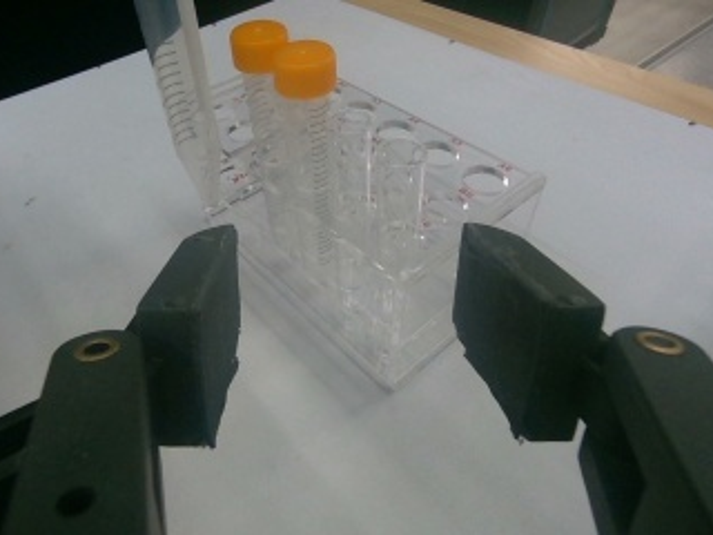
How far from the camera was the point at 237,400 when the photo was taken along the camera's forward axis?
0.20 m

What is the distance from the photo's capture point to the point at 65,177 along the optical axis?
1.012ft

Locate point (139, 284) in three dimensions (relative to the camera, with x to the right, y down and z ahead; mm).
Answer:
(-115, 9, 247)

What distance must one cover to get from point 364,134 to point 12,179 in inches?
9.96

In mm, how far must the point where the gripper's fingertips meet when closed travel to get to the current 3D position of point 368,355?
109

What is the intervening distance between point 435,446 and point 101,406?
15.9 centimetres

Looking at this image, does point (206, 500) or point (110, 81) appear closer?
point (206, 500)

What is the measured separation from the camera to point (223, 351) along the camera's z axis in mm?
86

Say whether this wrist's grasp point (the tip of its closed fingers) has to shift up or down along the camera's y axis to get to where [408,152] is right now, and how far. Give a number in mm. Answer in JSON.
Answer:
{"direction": "up", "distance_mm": 55}

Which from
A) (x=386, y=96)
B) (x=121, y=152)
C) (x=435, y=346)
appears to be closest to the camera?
(x=435, y=346)

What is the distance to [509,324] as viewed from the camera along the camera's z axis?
8.7 centimetres

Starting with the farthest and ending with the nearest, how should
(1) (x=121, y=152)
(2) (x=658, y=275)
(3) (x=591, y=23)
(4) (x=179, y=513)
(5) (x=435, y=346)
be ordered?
(3) (x=591, y=23) → (1) (x=121, y=152) → (2) (x=658, y=275) → (5) (x=435, y=346) → (4) (x=179, y=513)

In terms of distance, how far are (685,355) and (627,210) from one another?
0.804ft

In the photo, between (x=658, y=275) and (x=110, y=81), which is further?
(x=110, y=81)

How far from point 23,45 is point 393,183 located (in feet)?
1.62

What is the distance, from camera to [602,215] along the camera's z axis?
0.937 ft

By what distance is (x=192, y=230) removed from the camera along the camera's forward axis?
27.5 centimetres

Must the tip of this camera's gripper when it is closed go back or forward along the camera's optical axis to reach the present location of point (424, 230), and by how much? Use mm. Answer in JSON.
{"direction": "forward", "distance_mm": 61}

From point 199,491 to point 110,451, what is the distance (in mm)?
146

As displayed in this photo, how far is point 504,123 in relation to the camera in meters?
0.35

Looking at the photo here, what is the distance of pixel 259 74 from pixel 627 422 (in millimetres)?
152

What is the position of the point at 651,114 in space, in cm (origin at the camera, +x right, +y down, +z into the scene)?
(20.5, -10.7, 35.6)

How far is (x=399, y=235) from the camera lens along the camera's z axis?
173mm

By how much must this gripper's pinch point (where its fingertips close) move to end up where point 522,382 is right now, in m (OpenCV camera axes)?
(0.029, 0.013, -0.029)

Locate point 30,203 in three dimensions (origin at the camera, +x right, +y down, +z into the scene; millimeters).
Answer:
(-208, -41, 290)

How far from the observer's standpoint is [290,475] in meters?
0.18
